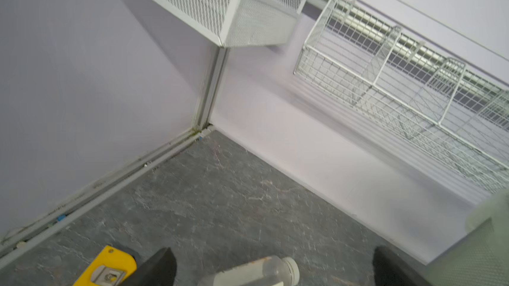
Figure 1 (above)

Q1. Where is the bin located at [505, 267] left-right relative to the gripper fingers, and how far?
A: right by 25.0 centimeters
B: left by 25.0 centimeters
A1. A

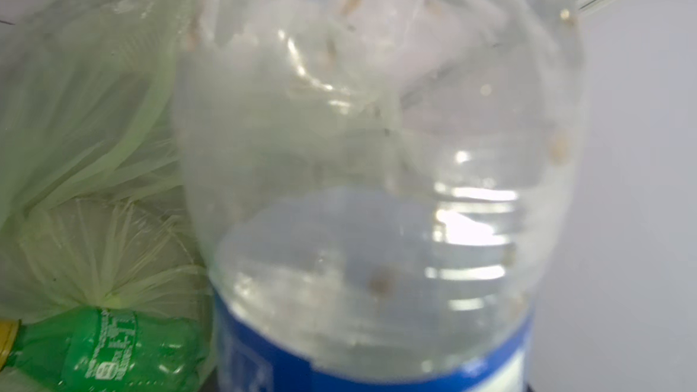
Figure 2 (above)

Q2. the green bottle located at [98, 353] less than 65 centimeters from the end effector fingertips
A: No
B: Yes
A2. B

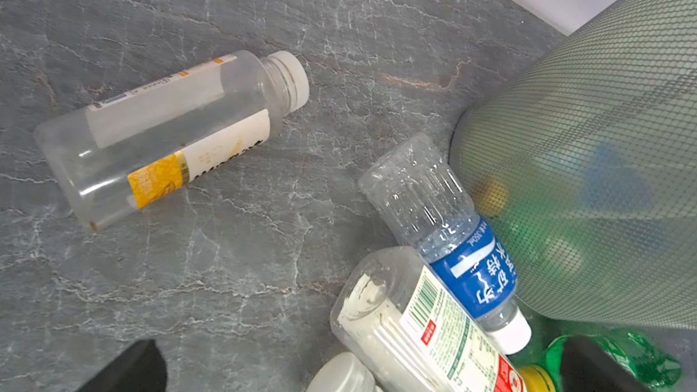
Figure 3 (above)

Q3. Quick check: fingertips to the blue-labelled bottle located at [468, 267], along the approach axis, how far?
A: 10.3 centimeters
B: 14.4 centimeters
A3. B

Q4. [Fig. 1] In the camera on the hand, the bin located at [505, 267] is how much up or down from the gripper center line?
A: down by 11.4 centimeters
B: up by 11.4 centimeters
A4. A

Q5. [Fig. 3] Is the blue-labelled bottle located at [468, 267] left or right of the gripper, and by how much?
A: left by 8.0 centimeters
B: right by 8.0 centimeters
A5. B

